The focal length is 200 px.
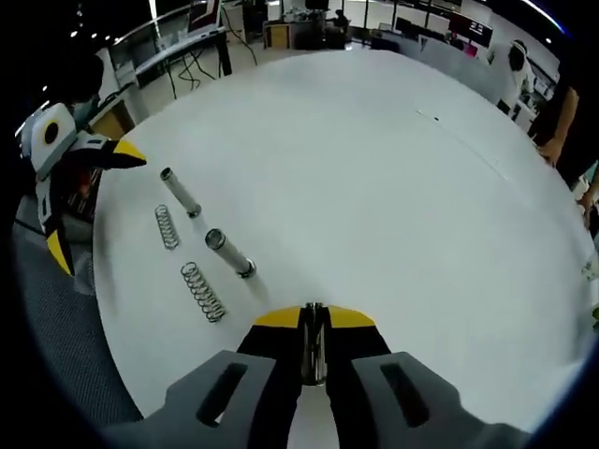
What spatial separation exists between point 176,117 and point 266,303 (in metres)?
0.413

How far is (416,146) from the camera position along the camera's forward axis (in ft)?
0.749

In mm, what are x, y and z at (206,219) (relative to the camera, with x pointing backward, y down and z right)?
(-176, -3, -98)

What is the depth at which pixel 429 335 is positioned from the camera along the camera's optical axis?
0.116 m

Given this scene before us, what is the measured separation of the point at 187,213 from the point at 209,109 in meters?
0.249

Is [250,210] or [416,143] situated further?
[416,143]

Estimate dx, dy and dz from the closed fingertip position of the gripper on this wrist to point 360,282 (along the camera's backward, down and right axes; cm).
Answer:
(-1.7, -1.7, 3.7)

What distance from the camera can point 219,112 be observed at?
0.290 meters

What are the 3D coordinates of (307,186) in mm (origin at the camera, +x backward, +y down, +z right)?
(-192, -35, 1)

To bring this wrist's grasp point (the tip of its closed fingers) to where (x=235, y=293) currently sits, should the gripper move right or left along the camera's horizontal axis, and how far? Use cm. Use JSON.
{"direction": "left", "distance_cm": 5.9}

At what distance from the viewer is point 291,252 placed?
0.518 ft

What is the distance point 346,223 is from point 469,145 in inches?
11.74

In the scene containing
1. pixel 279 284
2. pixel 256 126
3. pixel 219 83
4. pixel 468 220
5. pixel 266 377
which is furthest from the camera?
pixel 219 83

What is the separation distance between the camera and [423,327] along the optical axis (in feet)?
0.392

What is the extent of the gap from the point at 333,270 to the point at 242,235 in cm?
8.2

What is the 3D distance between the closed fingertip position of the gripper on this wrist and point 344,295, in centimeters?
2.9

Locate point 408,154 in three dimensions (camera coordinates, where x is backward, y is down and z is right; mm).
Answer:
(-218, -86, 128)

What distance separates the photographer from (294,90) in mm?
320

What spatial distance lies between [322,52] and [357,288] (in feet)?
2.508

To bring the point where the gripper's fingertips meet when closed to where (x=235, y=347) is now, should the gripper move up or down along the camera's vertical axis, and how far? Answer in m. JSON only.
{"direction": "down", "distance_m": 0.030}

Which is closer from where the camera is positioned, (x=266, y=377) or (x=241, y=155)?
(x=266, y=377)

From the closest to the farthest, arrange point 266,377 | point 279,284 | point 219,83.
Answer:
point 266,377 < point 279,284 < point 219,83

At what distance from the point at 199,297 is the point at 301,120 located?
9.95 inches

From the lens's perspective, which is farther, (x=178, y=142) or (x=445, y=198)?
(x=178, y=142)

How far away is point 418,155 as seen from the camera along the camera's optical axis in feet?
0.715

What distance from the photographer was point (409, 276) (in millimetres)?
142

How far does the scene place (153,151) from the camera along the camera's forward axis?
0.824 ft
